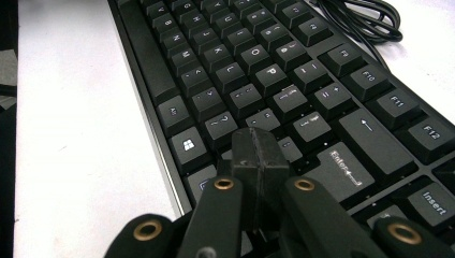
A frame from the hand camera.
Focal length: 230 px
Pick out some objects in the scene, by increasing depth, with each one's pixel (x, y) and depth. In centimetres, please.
1. black keyboard: [205, 71]; 14.9 cm
2. black cable: [367, 30]; 15.7 cm

